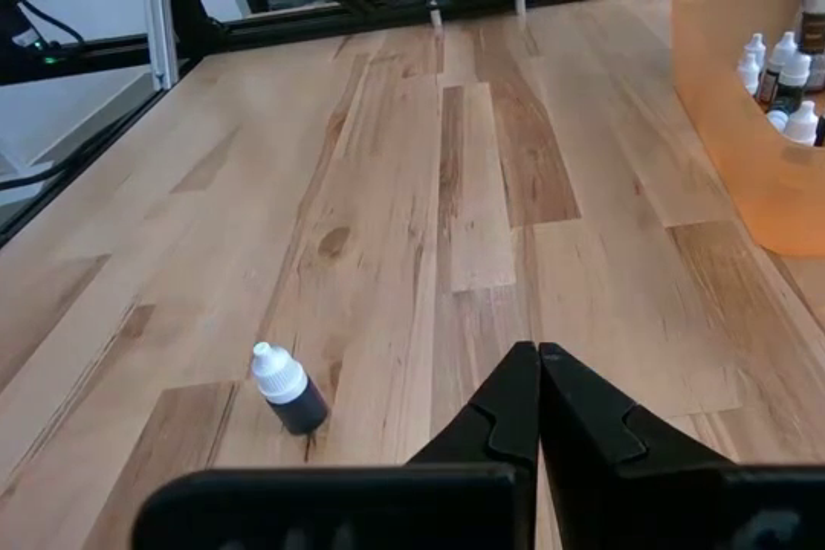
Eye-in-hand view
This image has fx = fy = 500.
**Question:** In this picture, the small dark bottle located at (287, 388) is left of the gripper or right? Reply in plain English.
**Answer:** To bring the tool in line with the small dark bottle located at (287, 388), nudge it left.

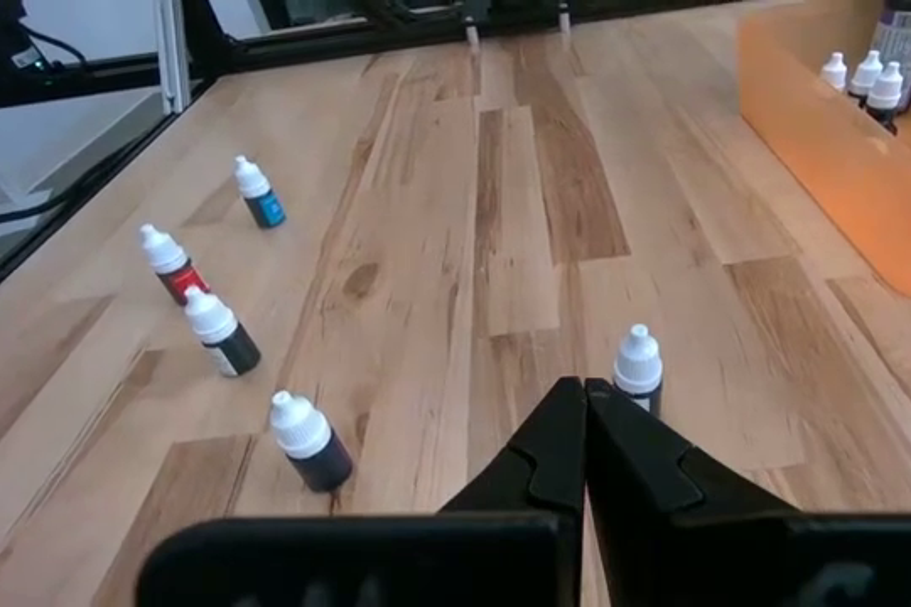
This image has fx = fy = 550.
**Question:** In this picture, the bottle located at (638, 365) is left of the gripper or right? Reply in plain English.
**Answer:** To bring the tool in line with the bottle located at (638, 365), nudge it right.

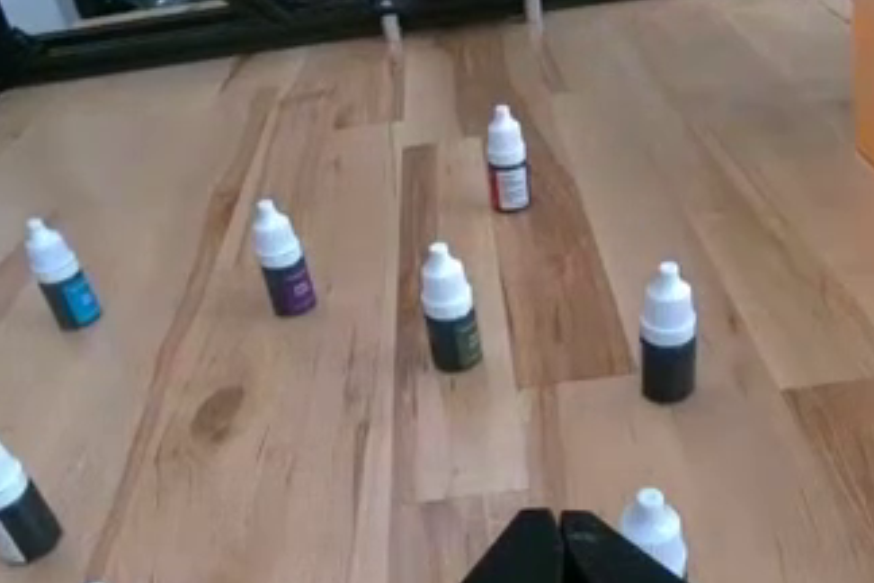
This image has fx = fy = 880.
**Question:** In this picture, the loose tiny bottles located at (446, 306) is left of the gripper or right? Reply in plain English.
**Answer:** To bring the tool in line with the loose tiny bottles located at (446, 306), nudge it left.

